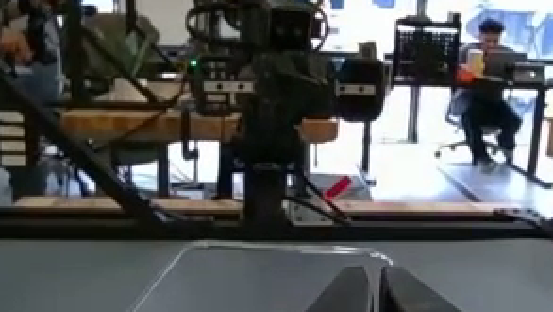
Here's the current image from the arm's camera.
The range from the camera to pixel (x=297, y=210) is 78.2 centimetres.
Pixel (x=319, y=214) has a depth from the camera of 77.8 centimetres.
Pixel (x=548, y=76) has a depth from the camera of 400.2 centimetres.
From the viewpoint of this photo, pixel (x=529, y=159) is 392.0 centimetres away.
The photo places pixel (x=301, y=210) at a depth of 78.4 centimetres.
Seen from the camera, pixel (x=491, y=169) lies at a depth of 382.4 centimetres.
